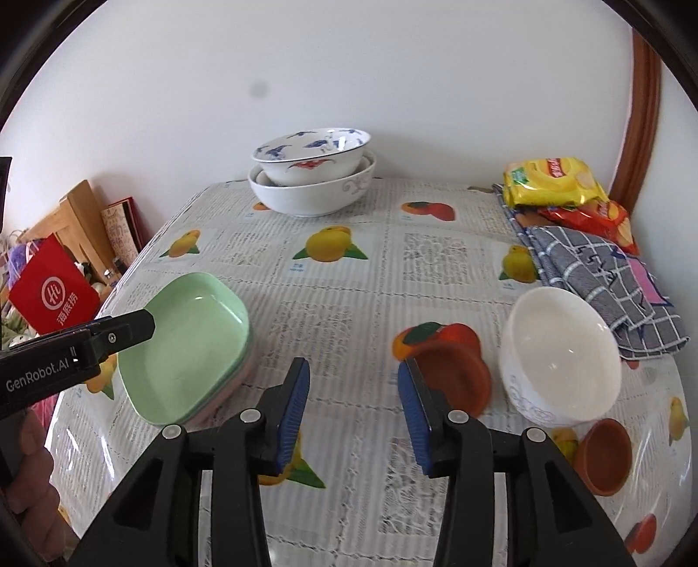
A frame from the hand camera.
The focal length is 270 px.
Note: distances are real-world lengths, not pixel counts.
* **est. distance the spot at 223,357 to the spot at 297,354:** 2.7 inches
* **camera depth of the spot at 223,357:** 8.5 inches
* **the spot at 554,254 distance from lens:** 9.7 inches
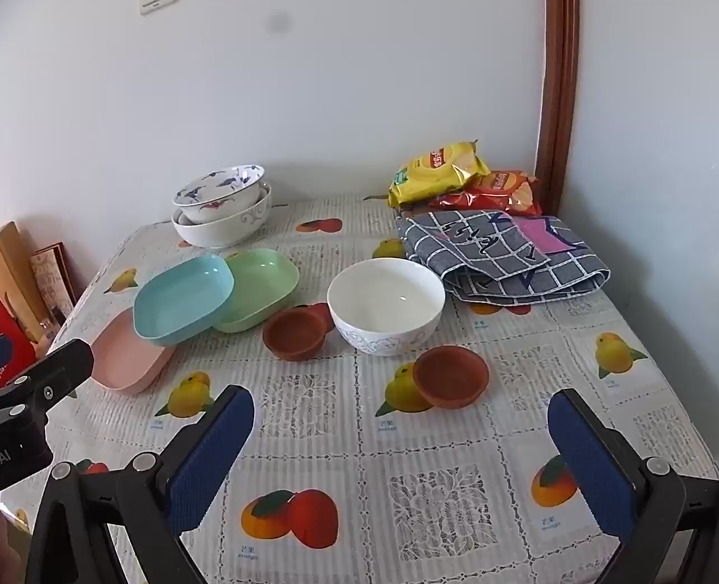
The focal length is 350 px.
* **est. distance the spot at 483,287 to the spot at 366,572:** 13.3 inches
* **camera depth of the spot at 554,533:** 7.6 inches
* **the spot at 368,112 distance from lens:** 24.4 inches
